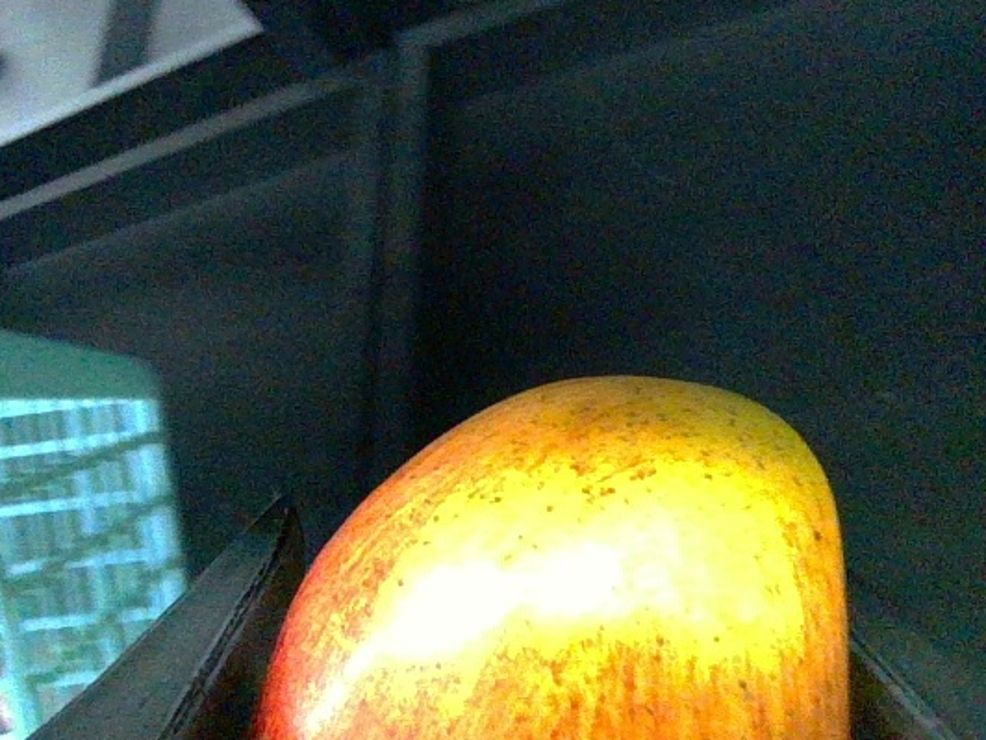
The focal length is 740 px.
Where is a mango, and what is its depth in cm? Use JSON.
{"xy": [582, 583], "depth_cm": 6.0}
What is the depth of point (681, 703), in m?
0.057
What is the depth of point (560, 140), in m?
0.553
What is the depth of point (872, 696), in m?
0.067
